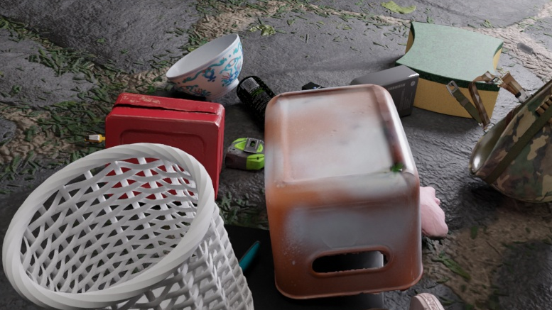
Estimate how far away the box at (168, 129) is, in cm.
91.0
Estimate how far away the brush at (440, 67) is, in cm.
129.6
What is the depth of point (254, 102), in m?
1.091
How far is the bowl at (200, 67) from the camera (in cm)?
114.8
